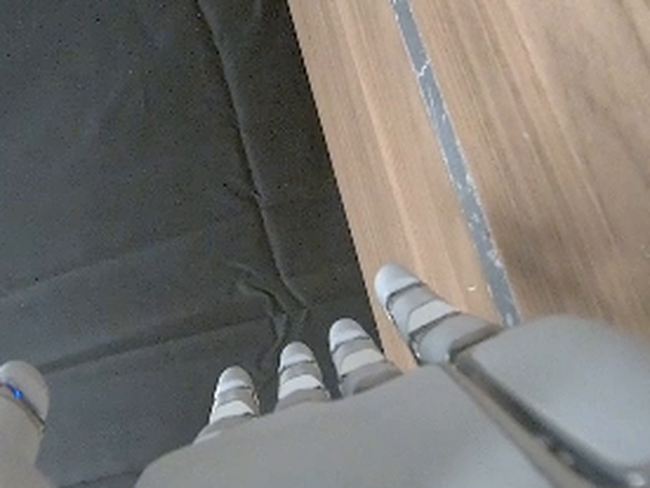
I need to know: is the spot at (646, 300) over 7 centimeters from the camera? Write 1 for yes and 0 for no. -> 1
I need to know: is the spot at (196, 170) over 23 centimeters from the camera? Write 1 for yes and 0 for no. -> 1
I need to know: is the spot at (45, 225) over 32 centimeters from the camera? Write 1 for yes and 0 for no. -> 1
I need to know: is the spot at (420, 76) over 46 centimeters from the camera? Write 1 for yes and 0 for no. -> 0
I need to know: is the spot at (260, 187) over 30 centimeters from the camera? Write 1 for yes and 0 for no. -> 1
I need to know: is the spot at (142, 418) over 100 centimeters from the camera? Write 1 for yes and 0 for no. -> 0
